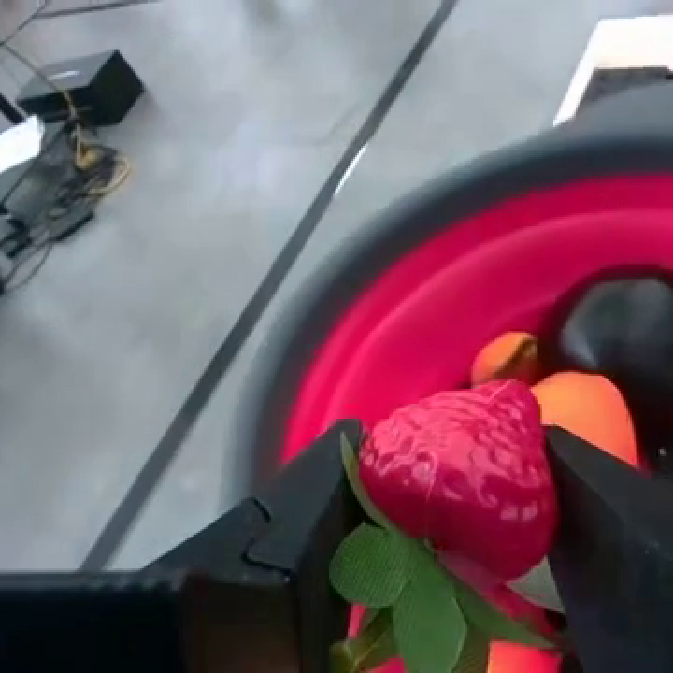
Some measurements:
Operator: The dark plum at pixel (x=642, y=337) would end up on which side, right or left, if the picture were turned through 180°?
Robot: left
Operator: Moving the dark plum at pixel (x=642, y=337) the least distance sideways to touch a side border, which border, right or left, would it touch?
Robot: right
